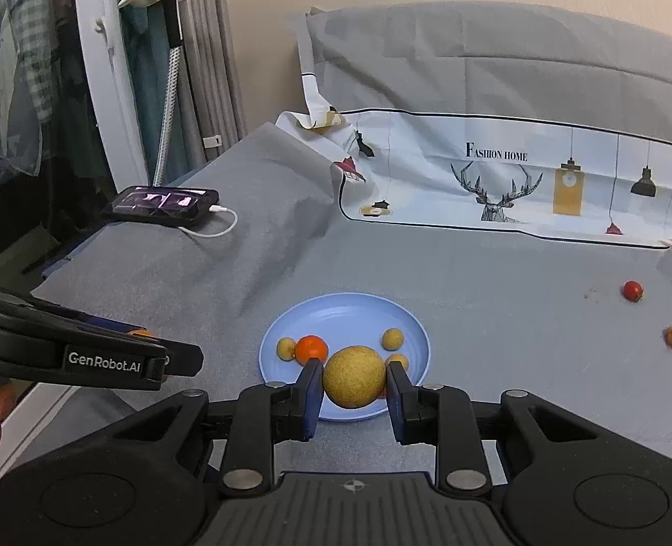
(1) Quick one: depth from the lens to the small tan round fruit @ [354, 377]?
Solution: ~12.5cm.
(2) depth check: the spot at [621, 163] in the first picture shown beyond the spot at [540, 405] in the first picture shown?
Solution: Yes.
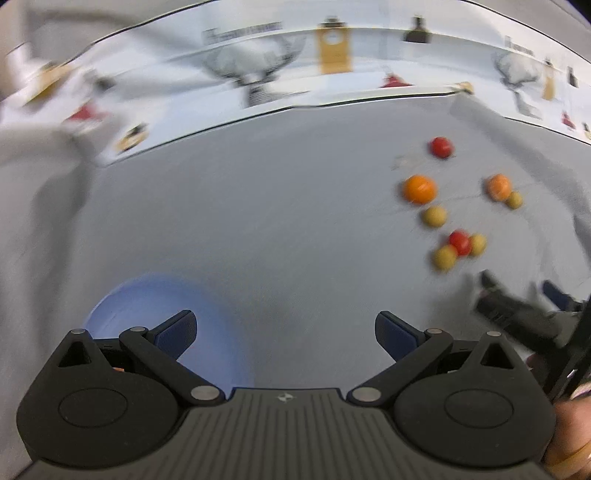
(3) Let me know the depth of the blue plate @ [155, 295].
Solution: ~25.7cm.
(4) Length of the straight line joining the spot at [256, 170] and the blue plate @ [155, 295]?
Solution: ~19.8cm.
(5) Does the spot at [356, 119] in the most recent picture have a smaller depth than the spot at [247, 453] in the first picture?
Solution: No.
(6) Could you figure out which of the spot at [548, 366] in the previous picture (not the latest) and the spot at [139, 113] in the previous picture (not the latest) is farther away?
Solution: The spot at [139, 113] in the previous picture (not the latest).
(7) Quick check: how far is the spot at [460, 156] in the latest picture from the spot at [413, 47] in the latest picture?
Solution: ~25.4cm.
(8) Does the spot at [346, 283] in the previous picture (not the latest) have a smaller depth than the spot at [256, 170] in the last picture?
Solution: No.
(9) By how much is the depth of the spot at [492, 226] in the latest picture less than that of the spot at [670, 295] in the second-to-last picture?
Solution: 15.3cm.
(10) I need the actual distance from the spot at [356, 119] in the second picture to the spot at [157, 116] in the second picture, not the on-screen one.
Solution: ~34.8cm.
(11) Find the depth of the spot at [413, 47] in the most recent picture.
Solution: ~38.6cm.
